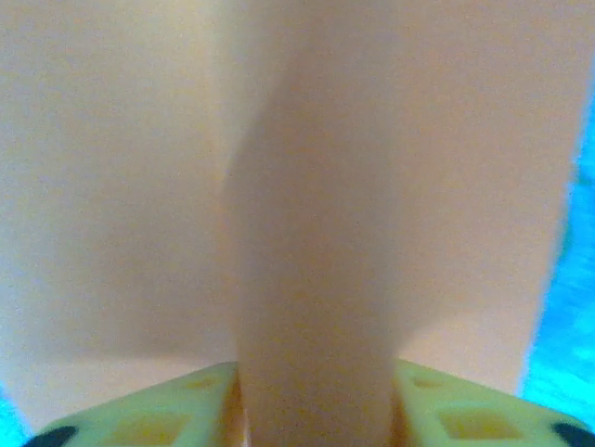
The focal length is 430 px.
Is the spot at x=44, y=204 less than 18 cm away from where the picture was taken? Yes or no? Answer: yes
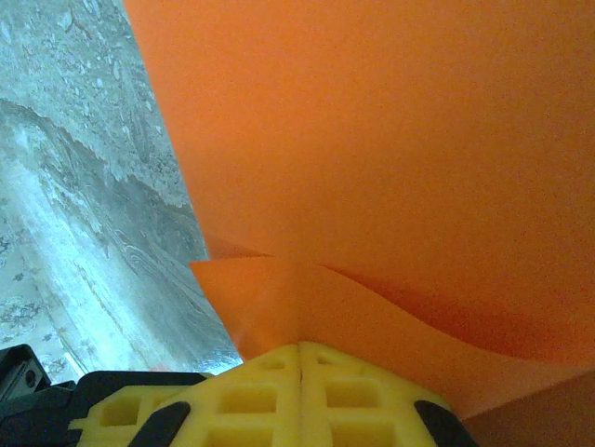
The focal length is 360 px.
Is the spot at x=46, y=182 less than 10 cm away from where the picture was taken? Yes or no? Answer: no
